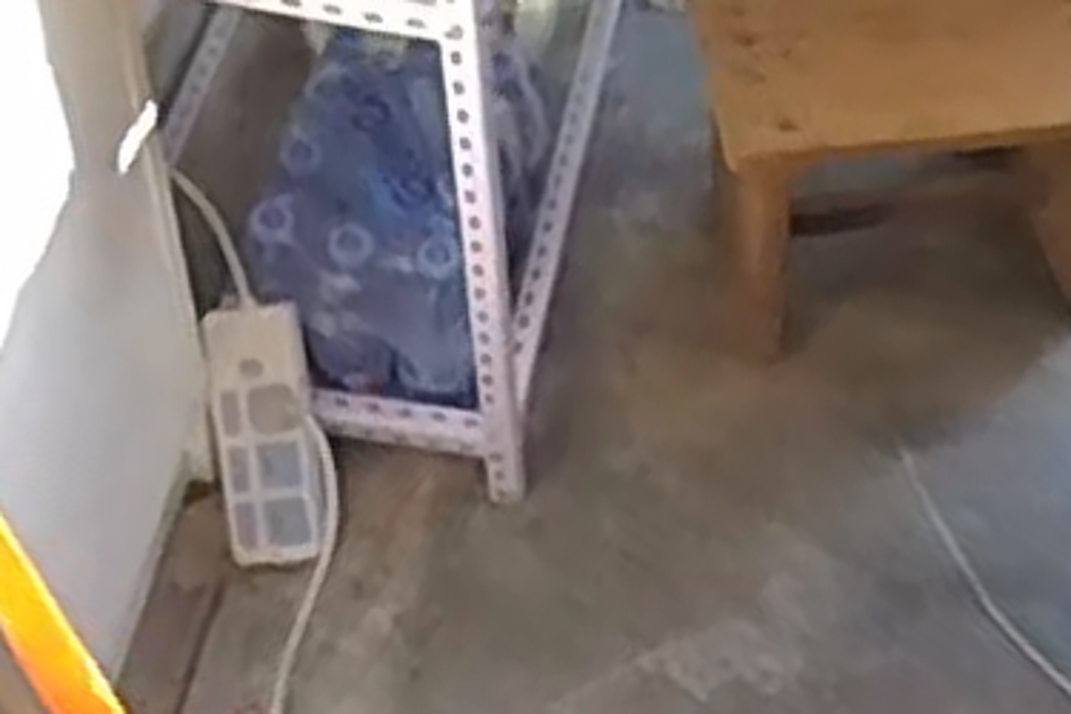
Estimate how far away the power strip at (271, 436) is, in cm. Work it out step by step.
Edge pixels: (246, 304), (286, 568)
Actual size: about 20.1 cm
Size in the image = sqrt((286 - 246)^2 + (568 - 304)^2) = 267 px
Focal length: about 1840 px
Distance from the camera = focal length * actual size / size in the image = 1840 * 20.1 / 267 = 138.5 cm
